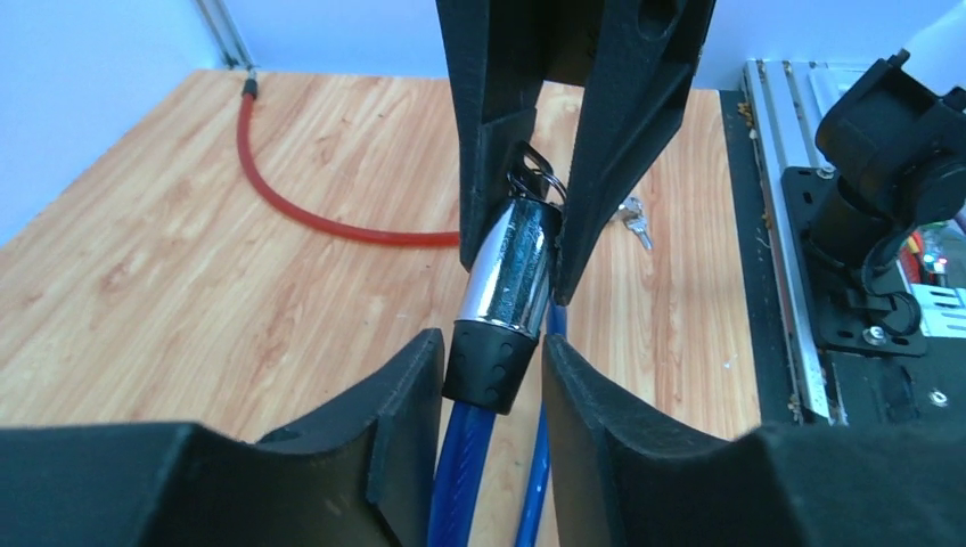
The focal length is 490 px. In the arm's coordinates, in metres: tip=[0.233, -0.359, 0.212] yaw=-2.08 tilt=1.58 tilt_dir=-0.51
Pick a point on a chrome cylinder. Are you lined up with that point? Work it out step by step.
Chrome cylinder: pixel (508, 287)
Going straight down, the gripper lands at: (489, 339)
Error right in the picture ~ 0.007 m
Error up in the picture ~ 0.002 m
Picture right, in the arm's axes = (cos(yaw), sin(yaw)) = (cos(-2.08), sin(-2.08)) = (-0.487, -0.873)
Picture up, in the arm's axes = (-sin(yaw), cos(yaw)) = (0.873, -0.487)
Move = error right * picture right + error up * picture up = 0.007 * (-0.487, -0.873) + 0.002 * (0.873, -0.487) = (-0.002, -0.007) m
Goal = tip + move = (0.233, -0.359) + (-0.002, -0.007) = (0.231, -0.366) m
Length of the move = sqrt((-0.002)**2 + (-0.007)**2) = 0.007 m
Lined up (within 0.02 m)? 0.007 < 0.02, so yes
